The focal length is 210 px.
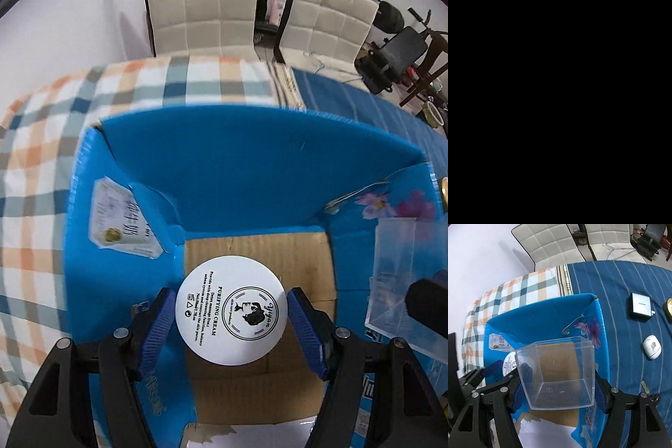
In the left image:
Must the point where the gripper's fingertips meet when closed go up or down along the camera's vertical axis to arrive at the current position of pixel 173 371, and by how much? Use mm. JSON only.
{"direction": "down", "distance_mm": 93}

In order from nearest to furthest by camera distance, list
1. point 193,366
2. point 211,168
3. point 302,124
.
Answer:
point 302,124, point 211,168, point 193,366

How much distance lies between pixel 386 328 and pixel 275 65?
1.190ft

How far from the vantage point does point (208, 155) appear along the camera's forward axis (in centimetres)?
12.6

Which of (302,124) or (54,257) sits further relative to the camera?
(54,257)

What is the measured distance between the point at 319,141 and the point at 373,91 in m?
1.776

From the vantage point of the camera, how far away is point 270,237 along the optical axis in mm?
206

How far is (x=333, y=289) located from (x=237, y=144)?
17.6 centimetres

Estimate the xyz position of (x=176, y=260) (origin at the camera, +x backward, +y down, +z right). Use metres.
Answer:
(-0.195, 0.035, -0.046)

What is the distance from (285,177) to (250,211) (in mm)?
47

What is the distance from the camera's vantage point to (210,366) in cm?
18.6

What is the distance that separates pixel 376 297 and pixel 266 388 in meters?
0.154

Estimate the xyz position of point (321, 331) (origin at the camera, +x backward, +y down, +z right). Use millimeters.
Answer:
(-72, 44, 40)

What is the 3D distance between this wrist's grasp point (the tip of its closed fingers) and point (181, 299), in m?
0.032

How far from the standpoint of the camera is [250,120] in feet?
0.350

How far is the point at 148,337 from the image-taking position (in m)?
0.073

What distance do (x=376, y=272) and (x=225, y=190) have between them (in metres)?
0.145

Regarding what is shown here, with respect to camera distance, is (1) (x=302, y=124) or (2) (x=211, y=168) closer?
(1) (x=302, y=124)

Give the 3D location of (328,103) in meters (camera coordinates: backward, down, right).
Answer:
(-0.242, -0.177, 0.149)

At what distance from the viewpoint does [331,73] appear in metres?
0.647

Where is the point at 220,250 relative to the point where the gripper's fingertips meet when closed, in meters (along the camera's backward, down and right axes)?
(-0.074, -0.015, -0.007)

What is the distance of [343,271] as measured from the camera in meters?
0.181

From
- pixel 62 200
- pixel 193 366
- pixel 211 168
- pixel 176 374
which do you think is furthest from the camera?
pixel 62 200

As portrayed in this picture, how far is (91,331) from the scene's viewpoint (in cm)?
8.6

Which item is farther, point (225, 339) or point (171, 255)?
point (171, 255)

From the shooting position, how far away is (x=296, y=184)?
153mm

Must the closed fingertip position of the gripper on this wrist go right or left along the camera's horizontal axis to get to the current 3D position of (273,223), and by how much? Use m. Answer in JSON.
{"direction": "right", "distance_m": 0.044}
